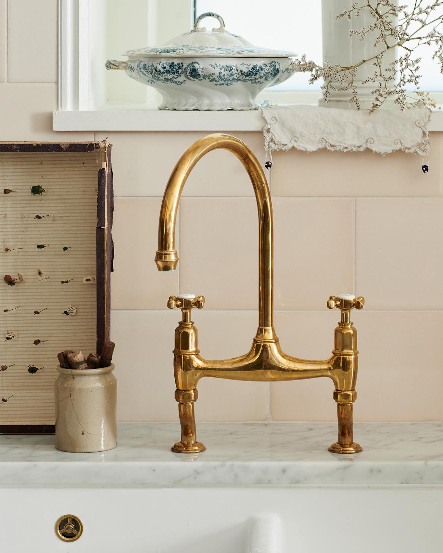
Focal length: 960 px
Input: Work out how far the floral ceramic tureen at (x=207, y=69) is from pixel (x=65, y=264). No need to be exact.
Output: They're about 1 ft apart.
Input: the depth at pixel (x=69, y=322)? No need to be exact.
Output: Roughly 4 ft from the viewpoint.
Input: How far does the floral ceramic tureen lie from the point of view of this shot? No need to be exact.
Output: The floral ceramic tureen sits about 4 ft away.
Input: How far does the white embroidered linen cloth lie from the point of view of this shot? No need to be exact.
Output: It's 4 ft away.
Input: Depth of the tureen lid from the viewer? No need to be exact.
Output: About 4 ft.
Input: How far off is pixel (x=360, y=35) from pixel (x=100, y=399)? No need to be exact.
Output: About 2 ft.
